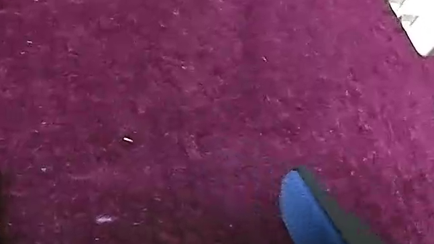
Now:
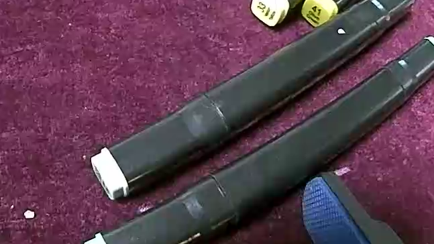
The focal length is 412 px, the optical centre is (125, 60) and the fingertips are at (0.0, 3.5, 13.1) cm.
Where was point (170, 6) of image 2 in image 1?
[126, 26]
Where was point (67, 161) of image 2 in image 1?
[27, 172]
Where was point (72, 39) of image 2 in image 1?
[32, 57]
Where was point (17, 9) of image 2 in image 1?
out of view
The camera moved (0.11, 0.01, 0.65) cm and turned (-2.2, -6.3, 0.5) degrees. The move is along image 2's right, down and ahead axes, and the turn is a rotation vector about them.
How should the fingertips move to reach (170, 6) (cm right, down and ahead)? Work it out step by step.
Match in image 1: (126, 26)
Lens distortion: small
With the camera's turn undone = (126, 26) rotated by (2.2, 6.3, -0.5) degrees = (171, 10)
Disparity in y = 10 − 6 = 4 px, too small to triangulate
Estimated depth ≈ 14.9 cm
Right of the camera = (x − centre x) × depth ÷ focal length = (170 − 125) × 14.9 ÷ 412 = 1.6 cm
Down from the camera = (y − centre y) × depth ÷ focal length = (6 − 60) × 14.9 ÷ 412 = -2.0 cm
Offset = (right, down, depth) − fingertips = (1.6, -2.0, 14.9) − (0.0, 3.5, 13.1) = (1.6, -5.5, 1.8) cm
Would the fingertips close on that exact spot? no
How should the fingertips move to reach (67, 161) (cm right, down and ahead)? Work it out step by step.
Match in image 1: (27, 172)
Lens distortion: small
With the camera's turn undone = (27, 172) rotated by (2.2, 6.3, -0.5) degrees = (75, 154)
Disparity in x = 75 − 67 = 8 px, too small to triangulate
Estimated depth ≈ 11.6 cm
Right of the camera = (x − centre x) × depth ÷ focal length = (67 − 125) × 11.6 ÷ 412 = -1.6 cm
Down from the camera = (y − centre y) × depth ÷ focal length = (161 − 60) × 11.6 ÷ 412 = 2.8 cm
Offset = (right, down, depth) − fingertips = (-1.6, 2.8, 11.6) − (0.0, 3.5, 13.1) = (-1.6, -0.7, -1.5) cm
Would the fingertips close on that exact spot? yes
